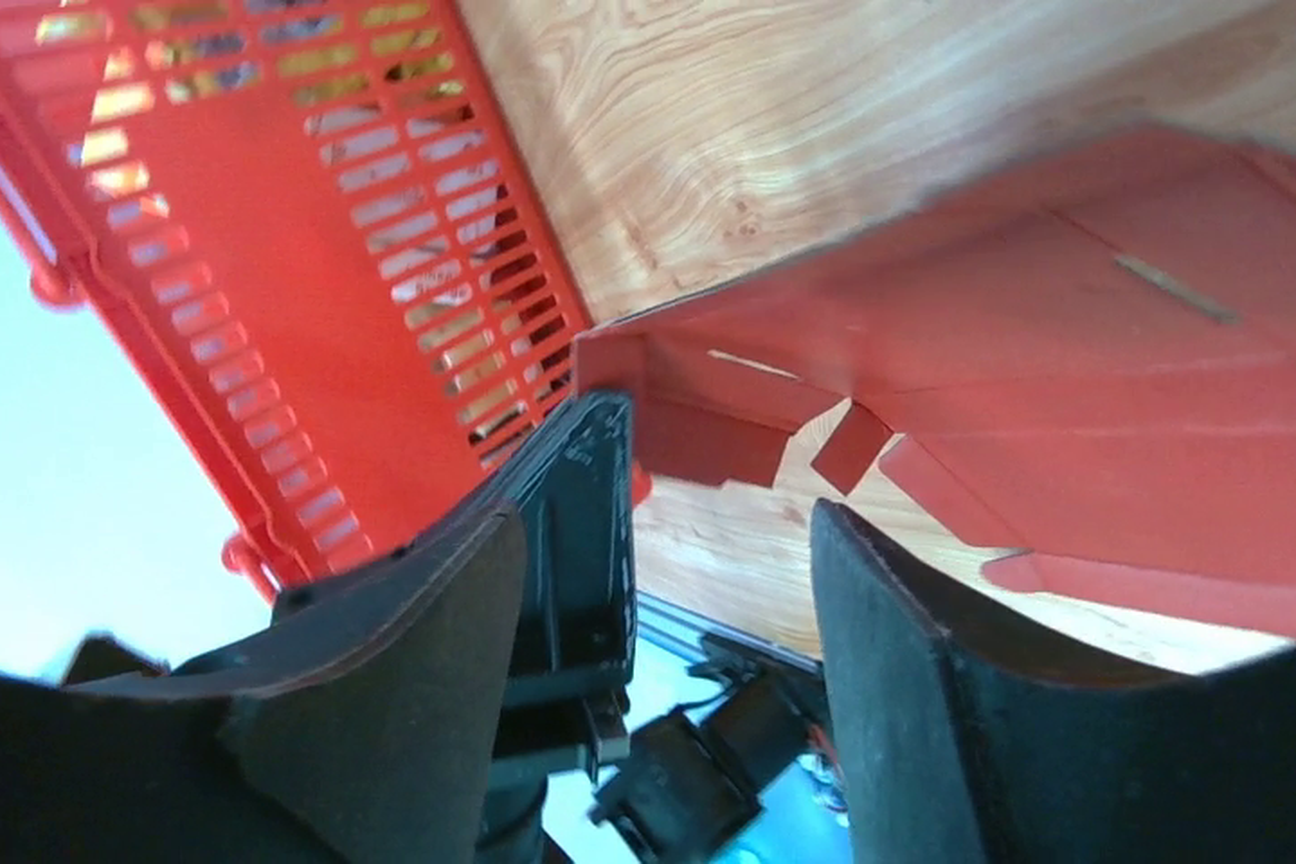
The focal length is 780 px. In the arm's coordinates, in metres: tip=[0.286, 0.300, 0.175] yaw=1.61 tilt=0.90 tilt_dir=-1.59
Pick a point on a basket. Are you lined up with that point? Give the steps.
Basket: at (272, 234)
Going straight down, the gripper lands at: (1085, 232)
Gap right in the image ≈ -0.305 m
Gap up in the image ≈ -0.088 m
Image right, in the arm's axes = (cos(yaw), sin(yaw)) = (cos(1.61), sin(1.61)) = (-0.039, 0.999)
Image up, in the arm's axes = (-sin(yaw), cos(yaw)) = (-0.999, -0.039)
Move = gap right × image right + gap up × image up = -0.305 × (-0.039, 0.999) + (-0.088) × (-0.999, -0.039) = (0.100, -0.301) m
Goal = tip + move = (0.286, 0.300) + (0.100, -0.301) = (0.386, -0.001) m
Distance to move = √(0.100² + (-0.301)²) = 0.317 m
Lined up (within 0.02 m)? 0.317 ≥ 0.02, so no
